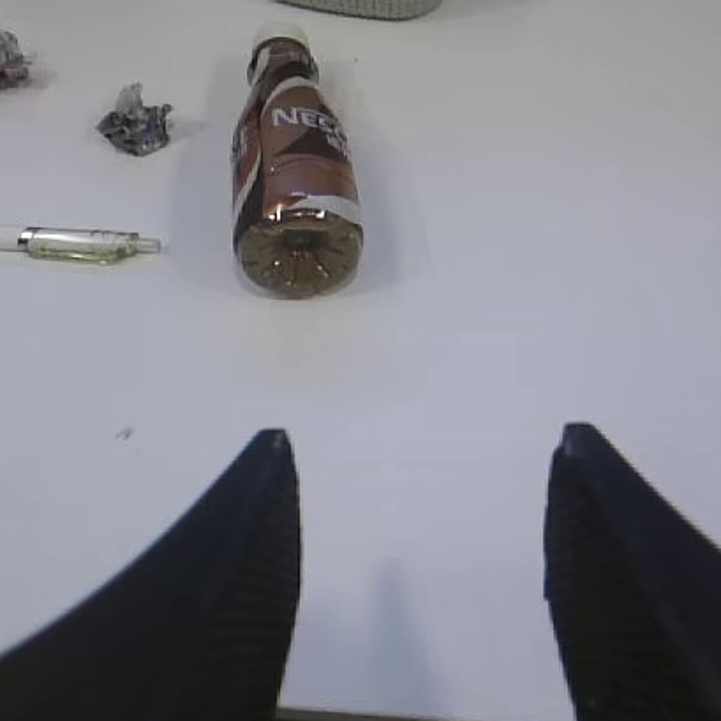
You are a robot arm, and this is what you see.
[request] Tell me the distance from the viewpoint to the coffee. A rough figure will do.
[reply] Approx. 15 in.
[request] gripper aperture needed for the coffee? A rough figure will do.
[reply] Approx. 2 in.
